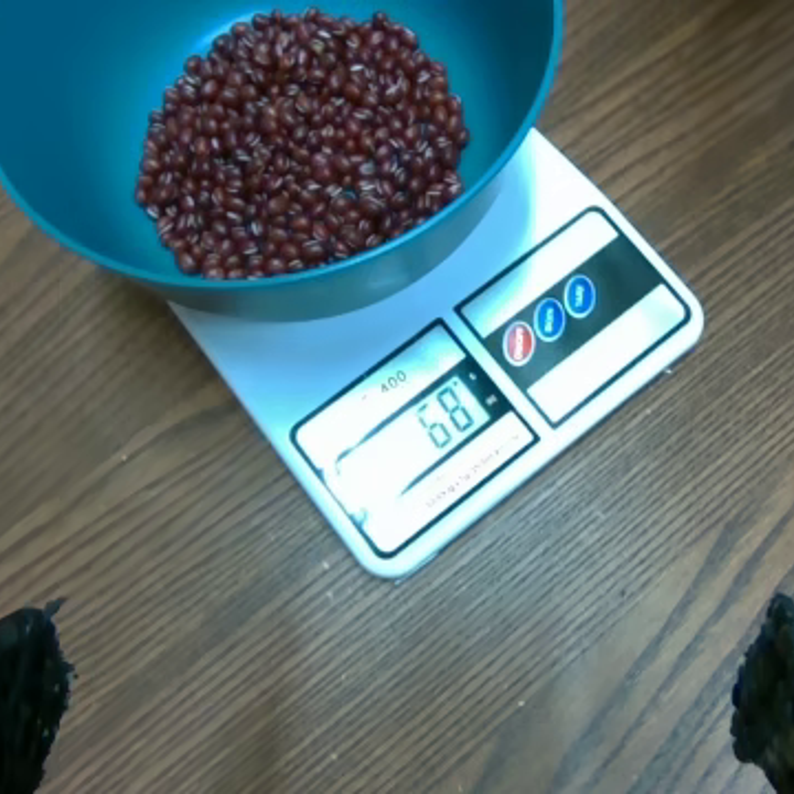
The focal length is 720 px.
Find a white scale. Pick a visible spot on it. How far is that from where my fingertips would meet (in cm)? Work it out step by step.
Where the fingertips would meet: pixel (407, 652), depth ≈ 9.5 cm
White scale: pixel (420, 398), depth ≈ 25.0 cm
Forward = object depth − fingertip depth = 25.0 − 9.5 = 15.5 cm
Right of the fingertips ≈ 0.3 cm
Down from the fingertips ≈ -3.4 cm
Straight-line distance = √(forward² + right² + down²) = √(15.5² + 0.3² + (-3.4)²) = 15.9 cm
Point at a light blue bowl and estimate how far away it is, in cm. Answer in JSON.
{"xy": [76, 58], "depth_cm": 23.5}
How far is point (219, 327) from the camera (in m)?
0.26
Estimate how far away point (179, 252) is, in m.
0.24
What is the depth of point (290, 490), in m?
0.26
